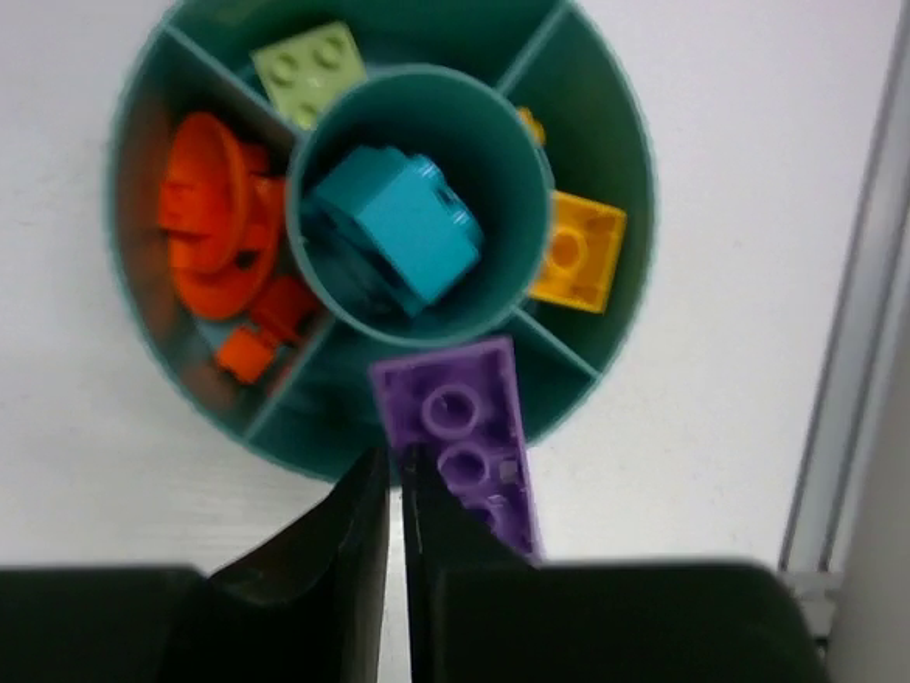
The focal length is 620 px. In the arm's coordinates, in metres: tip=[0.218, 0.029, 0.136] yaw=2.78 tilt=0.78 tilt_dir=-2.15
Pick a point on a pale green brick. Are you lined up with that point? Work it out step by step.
Pale green brick: pixel (309, 69)
Going straight down, the gripper lands at: (351, 391)
Offset right in the picture ≈ -0.016 m
Offset up in the picture ≈ 0.113 m
Picture right, in the arm's axes = (cos(yaw), sin(yaw)) = (cos(2.78), sin(2.78)) = (-0.935, 0.354)
Picture up, in the arm's axes = (-sin(yaw), cos(yaw)) = (-0.354, -0.935)
Move = offset right × picture right + offset up × picture up = -0.016 × (-0.935, 0.354) + 0.113 × (-0.354, -0.935) = (-0.025, -0.111) m
New position = tip + move = (0.218, 0.029) + (-0.025, -0.111) = (0.193, -0.082) m
Length of the move = √((-0.025)² + (-0.111)²) = 0.114 m
Lined up (within 0.02 m)? 0.114 ≥ 0.02, so no
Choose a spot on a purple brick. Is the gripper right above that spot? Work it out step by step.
Purple brick: pixel (454, 441)
Going straight down, the gripper lands at: (351, 391)
Offset right in the picture ≈ 0.012 m
Offset up in the picture ≈ 0.005 m, after correcting for the viewing angle (in raw pixels, the point is below the landing spot)
Picture right, in the arm's axes = (cos(yaw), sin(yaw)) = (cos(2.78), sin(2.78)) = (-0.935, 0.354)
Picture up, in the arm's axes = (-sin(yaw), cos(yaw)) = (-0.354, -0.935)
Move = offset right × picture right + offset up × picture up = 0.012 × (-0.935, 0.354) + 0.005 × (-0.354, -0.935) = (-0.013, 0.000) m
New position = tip + move = (0.218, 0.029) + (-0.013, 0.000) = (0.205, 0.029) m
Length of the move = √((-0.013)² + 0.000²) = 0.013 m
Lined up (within 0.02 m)? 0.013 < 0.02, so yes
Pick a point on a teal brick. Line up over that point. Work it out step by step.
Teal brick: pixel (395, 235)
Going straight down, the gripper lands at: (351, 391)
Offset right in the picture ≈ 0.001 m
Offset up in the picture ≈ 0.053 m
Picture right, in the arm's axes = (cos(yaw), sin(yaw)) = (cos(2.78), sin(2.78)) = (-0.935, 0.354)
Picture up, in the arm's axes = (-sin(yaw), cos(yaw)) = (-0.354, -0.935)
Move = offset right × picture right + offset up × picture up = 0.001 × (-0.935, 0.354) + 0.053 × (-0.354, -0.935) = (-0.020, -0.049) m
New position = tip + move = (0.218, 0.029) + (-0.020, -0.049) = (0.198, -0.020) m
Length of the move = √((-0.020)² + (-0.049)²) = 0.053 m
Lined up before moving (within 0.02 m)? 0.053 ≥ 0.02, so no
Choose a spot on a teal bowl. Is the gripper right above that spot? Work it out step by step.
Teal bowl: pixel (199, 388)
Going straight down, the gripper lands at: (351, 391)
Offset right in the picture ≈ -0.050 m
Offset up in the picture ≈ 0.014 m
Picture right, in the arm's axes = (cos(yaw), sin(yaw)) = (cos(2.78), sin(2.78)) = (-0.935, 0.354)
Picture up, in the arm's axes = (-sin(yaw), cos(yaw)) = (-0.354, -0.935)
Move = offset right × picture right + offset up × picture up = -0.050 × (-0.935, 0.354) + 0.014 × (-0.354, -0.935) = (0.042, -0.031) m
New position = tip + move = (0.218, 0.029) + (0.042, -0.031) = (0.260, -0.002) m
Length of the move = √(0.042² + (-0.031)²) = 0.052 m
Lined up (within 0.02 m)? 0.052 ≥ 0.02, so no
